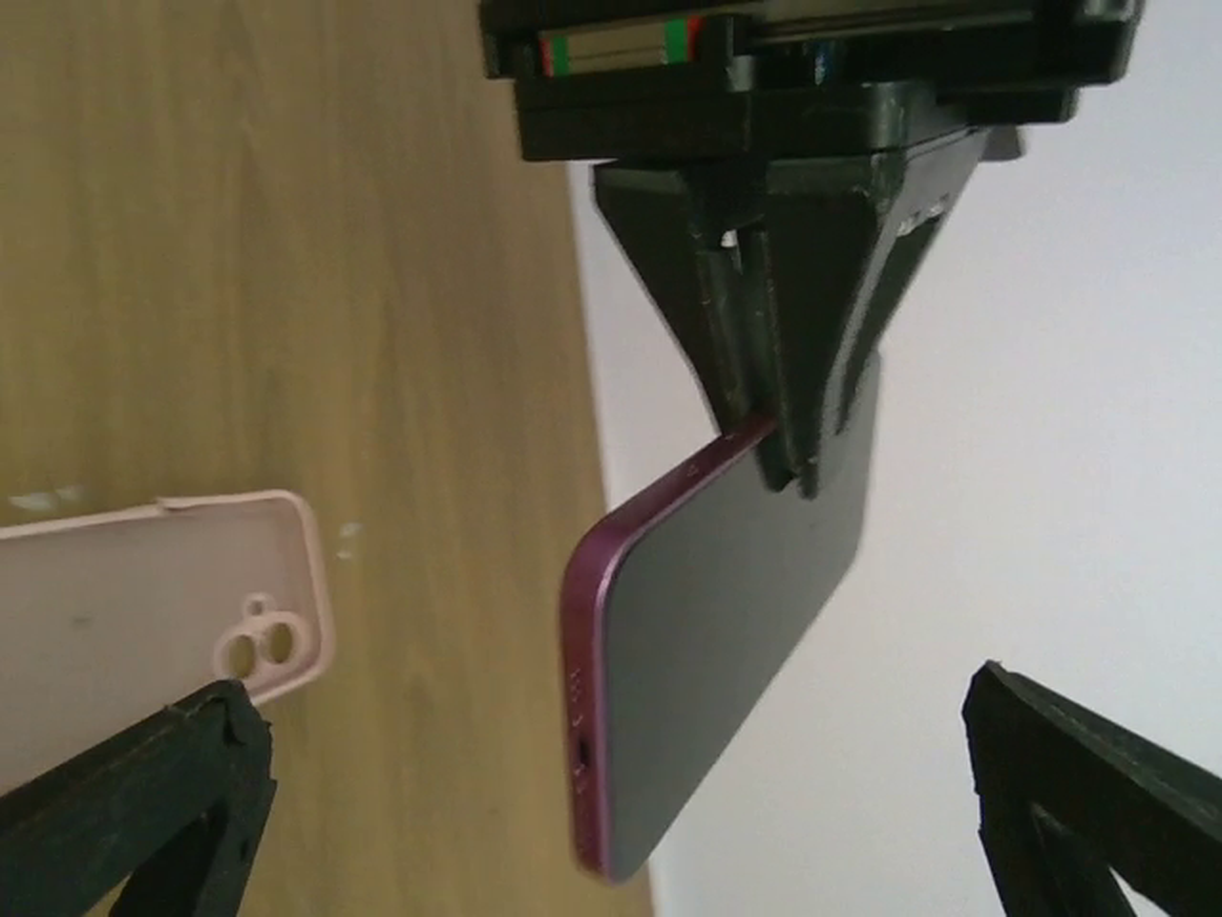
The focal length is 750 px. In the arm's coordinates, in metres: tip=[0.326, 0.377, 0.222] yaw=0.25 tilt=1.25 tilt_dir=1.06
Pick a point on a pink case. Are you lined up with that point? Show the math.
Pink case: pixel (128, 606)
Spot straight below the gripper: left of the picture
Gap right in the picture ≈ 0.057 m
Gap up in the picture ≈ 0.030 m
Picture right, in the arm's axes = (cos(yaw), sin(yaw)) = (cos(0.25), sin(0.25)) = (0.969, 0.247)
Picture up, in the arm's axes = (-sin(yaw), cos(yaw)) = (-0.247, 0.969)
Move = gap right × picture right + gap up × picture up = 0.057 × (0.969, 0.247) + 0.030 × (-0.247, 0.969) = (0.048, 0.043) m
New position = tip + move = (0.326, 0.377) + (0.048, 0.043) = (0.374, 0.420) m
Distance to move = √(0.048² + 0.043²) = 0.064 m
Lined up (within 0.02 m)? 0.064 ≥ 0.02, so no
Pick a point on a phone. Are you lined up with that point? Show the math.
Phone: pixel (694, 591)
Spot straight below the gripper: left of the picture
Gap right in the picture ≈ 0.035 m
Gap up in the picture ≈ 0.020 m
Picture right, in the arm's axes = (cos(yaw), sin(yaw)) = (cos(0.25), sin(0.25)) = (0.969, 0.247)
Picture up, in the arm's axes = (-sin(yaw), cos(yaw)) = (-0.247, 0.969)
Move = gap right × picture right + gap up × picture up = 0.035 × (0.969, 0.247) + 0.020 × (-0.247, 0.969) = (0.029, 0.028) m
New position = tip + move = (0.326, 0.377) + (0.029, 0.028) = (0.355, 0.405) m
Distance to move = √(0.029² + 0.028²) = 0.040 m
Lined up (within 0.02 m)? 0.040 ≥ 0.02, so no
